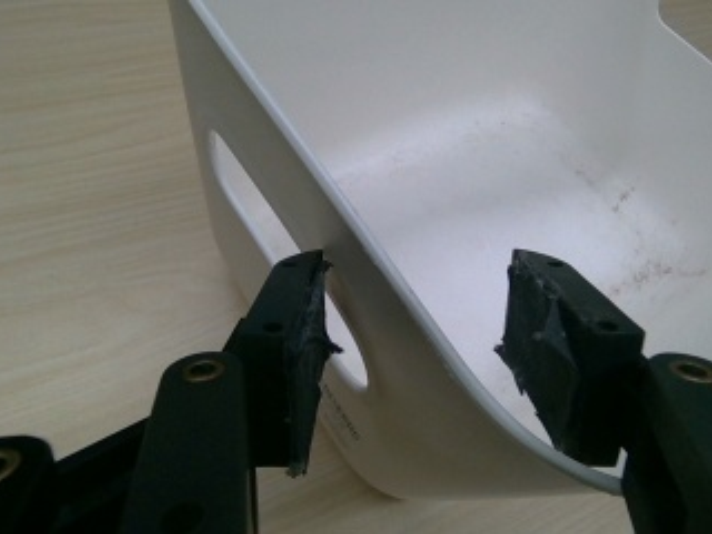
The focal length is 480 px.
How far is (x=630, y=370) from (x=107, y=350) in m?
0.215

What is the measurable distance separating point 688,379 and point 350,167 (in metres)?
0.224

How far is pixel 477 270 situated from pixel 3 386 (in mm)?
222

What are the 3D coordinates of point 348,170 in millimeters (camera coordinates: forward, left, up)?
(270, 4, 54)

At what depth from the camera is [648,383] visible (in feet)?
0.215

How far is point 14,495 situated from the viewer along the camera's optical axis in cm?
5.4

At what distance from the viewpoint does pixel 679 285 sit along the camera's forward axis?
0.254 meters

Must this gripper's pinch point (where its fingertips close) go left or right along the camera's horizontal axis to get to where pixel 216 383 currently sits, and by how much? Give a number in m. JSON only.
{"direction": "left", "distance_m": 0.034}

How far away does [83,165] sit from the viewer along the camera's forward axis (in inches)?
10.99

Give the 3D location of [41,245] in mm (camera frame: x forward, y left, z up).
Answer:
(247, 157, 11)

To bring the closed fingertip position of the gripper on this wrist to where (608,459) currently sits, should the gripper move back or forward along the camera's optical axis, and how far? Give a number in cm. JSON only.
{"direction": "back", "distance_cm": 3.8}

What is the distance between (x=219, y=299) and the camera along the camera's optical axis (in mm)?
240

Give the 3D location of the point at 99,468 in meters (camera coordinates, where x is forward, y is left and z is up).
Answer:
(0.064, 0.033, -0.026)

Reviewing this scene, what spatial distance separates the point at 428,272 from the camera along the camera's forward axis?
0.249 m

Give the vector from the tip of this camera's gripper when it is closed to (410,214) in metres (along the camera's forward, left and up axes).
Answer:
(0.153, -0.015, 0.036)

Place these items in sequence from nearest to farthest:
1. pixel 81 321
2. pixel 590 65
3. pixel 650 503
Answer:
pixel 650 503 → pixel 81 321 → pixel 590 65

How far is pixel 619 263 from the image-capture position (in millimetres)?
261

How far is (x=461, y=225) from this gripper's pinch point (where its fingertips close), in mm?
163

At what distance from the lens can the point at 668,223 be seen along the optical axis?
274 millimetres

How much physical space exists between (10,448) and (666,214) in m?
0.317

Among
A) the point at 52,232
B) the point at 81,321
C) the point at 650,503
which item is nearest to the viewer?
the point at 650,503

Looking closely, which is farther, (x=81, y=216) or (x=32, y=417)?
(x=81, y=216)

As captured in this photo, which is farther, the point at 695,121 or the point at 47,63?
the point at 47,63

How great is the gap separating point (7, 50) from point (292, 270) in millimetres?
350

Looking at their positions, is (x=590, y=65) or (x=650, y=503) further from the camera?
(x=590, y=65)

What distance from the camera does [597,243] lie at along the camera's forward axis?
0.877 feet

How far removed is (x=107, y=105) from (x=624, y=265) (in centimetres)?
32.4
